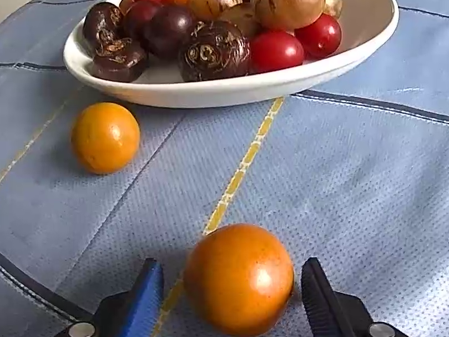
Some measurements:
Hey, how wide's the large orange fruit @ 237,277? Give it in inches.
around 1.4 in
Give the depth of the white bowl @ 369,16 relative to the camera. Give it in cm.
around 22.2 cm
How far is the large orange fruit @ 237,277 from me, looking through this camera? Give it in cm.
around 9.9 cm
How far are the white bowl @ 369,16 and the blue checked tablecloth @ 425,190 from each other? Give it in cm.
around 14.8 cm
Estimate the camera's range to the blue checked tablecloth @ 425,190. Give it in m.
around 0.147 m
